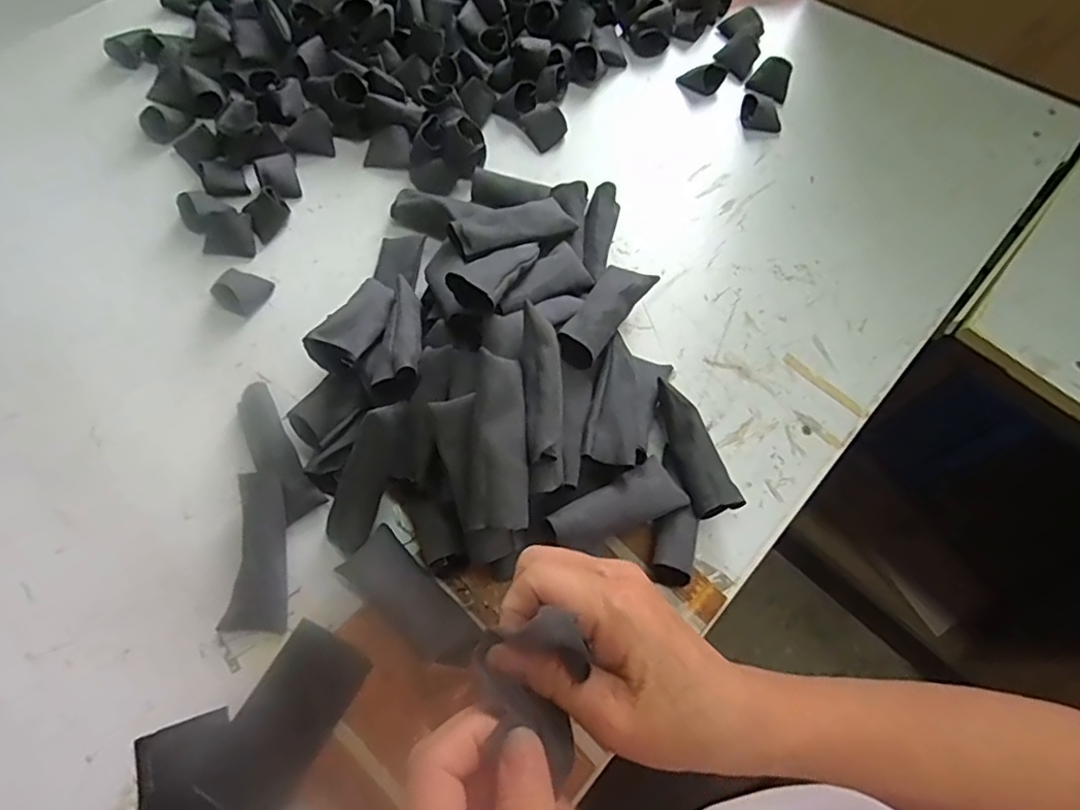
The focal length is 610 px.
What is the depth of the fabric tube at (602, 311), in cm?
45.6
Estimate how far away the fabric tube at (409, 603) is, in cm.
40.9
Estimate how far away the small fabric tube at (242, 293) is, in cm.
50.5
